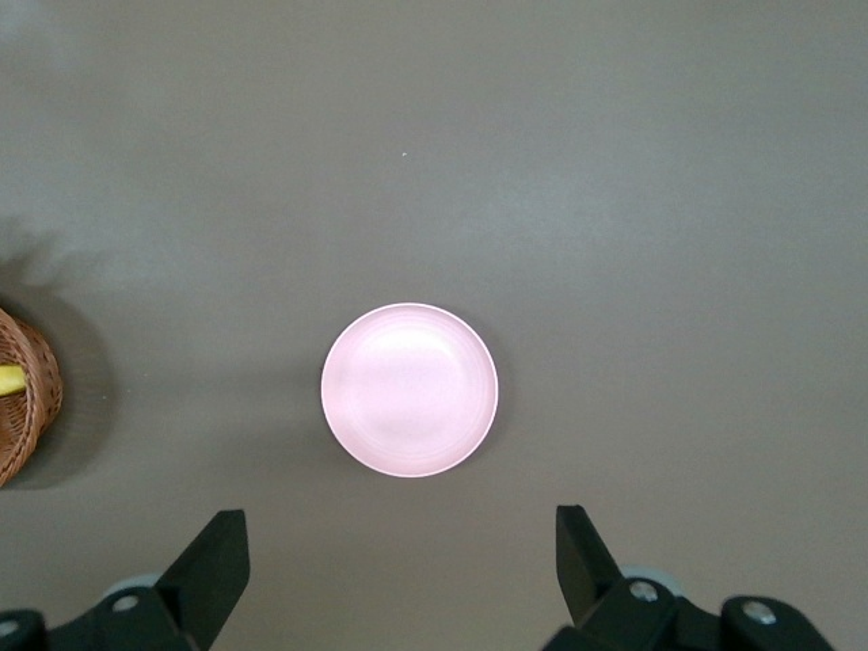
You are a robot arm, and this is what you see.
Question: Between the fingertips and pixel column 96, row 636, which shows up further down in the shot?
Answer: pixel column 96, row 636

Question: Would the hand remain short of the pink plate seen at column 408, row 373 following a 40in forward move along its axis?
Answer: no

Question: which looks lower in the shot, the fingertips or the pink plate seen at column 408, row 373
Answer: the fingertips

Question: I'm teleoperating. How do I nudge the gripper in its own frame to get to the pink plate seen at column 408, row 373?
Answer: 0.7in to the left, then 1.7in down, then 17.0in forward

